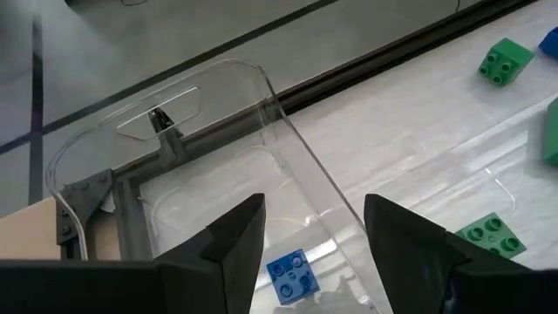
Can I get the width of the small green block at [508, 58]? Give it in meters. Reply in plain English.
0.035 meters or so.
From where this photo was taken, how far away is the small green block at [508, 58]? Give it in meters. Reply in plain English.
0.273 meters from the camera.
